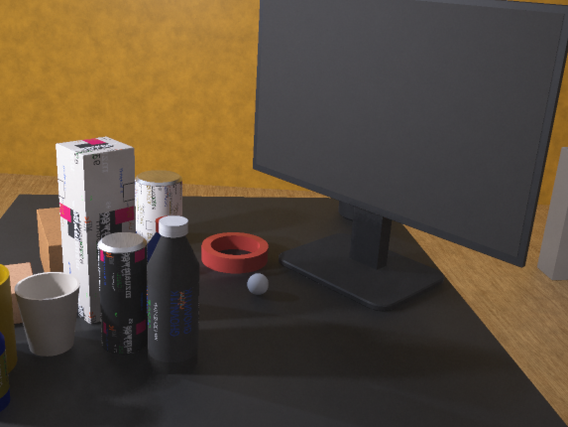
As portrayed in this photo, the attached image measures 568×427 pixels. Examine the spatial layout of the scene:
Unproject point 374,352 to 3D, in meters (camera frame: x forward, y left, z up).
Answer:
(0.778, -0.110, -0.168)

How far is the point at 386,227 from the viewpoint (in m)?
0.958

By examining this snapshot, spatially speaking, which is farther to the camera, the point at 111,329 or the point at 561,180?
the point at 561,180

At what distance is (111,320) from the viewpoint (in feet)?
2.379

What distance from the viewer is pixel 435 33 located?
80.5cm

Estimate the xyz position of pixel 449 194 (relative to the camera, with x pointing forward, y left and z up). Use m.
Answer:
(0.840, -0.220, 0.026)

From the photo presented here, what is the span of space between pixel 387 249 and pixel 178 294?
0.402m

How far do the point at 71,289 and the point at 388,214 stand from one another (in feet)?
1.445

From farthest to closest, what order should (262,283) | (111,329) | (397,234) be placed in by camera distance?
1. (397,234)
2. (262,283)
3. (111,329)

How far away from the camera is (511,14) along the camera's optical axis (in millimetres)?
729

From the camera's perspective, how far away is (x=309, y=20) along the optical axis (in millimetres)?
953

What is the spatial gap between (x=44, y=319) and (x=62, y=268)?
0.146 metres

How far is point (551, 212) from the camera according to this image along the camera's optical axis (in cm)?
251.8

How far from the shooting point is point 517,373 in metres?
0.749

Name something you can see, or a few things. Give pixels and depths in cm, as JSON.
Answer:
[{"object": "bottle", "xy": [172, 300], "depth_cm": 68.3}, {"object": "monitor", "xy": [407, 123], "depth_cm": 86.4}]

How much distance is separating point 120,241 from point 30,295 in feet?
0.438

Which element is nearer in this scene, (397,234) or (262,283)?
(262,283)

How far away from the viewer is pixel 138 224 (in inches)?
40.32
